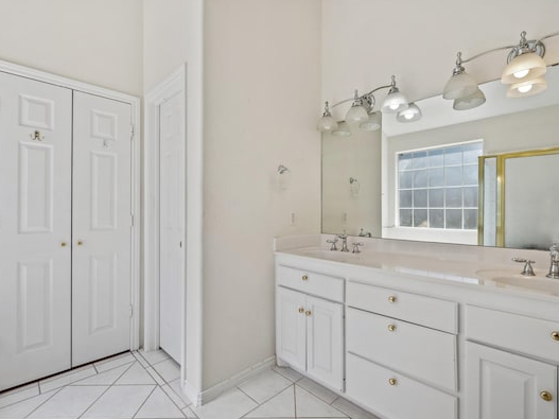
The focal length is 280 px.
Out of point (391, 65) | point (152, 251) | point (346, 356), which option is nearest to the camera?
point (346, 356)

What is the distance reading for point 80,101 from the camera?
2082 mm

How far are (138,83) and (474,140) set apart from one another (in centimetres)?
249

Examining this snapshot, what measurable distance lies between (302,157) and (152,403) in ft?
6.25

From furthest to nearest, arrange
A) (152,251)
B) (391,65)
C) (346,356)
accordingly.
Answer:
(152,251) > (391,65) > (346,356)

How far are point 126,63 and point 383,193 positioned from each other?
2.25m

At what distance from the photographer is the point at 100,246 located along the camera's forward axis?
86.1 inches

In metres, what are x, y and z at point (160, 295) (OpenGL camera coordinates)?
(-0.94, -0.69, -2.31)

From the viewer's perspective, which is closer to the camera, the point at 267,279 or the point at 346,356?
the point at 346,356

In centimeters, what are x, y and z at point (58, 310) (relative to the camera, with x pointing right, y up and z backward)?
(-150, -69, -200)

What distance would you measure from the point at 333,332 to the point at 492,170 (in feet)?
4.22

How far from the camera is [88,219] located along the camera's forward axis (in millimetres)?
2133

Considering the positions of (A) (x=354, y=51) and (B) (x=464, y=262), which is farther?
(A) (x=354, y=51)

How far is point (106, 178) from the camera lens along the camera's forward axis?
220 cm

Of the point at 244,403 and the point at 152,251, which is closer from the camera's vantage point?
the point at 244,403

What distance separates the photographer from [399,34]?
190 centimetres

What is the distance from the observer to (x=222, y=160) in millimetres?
1772

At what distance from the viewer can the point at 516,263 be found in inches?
57.2

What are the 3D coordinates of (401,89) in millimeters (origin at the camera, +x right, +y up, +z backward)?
(846, 829, -1910)

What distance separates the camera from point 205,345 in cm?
170

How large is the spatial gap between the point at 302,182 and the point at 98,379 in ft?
6.47

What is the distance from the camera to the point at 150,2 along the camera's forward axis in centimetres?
228

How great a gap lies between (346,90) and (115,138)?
185cm
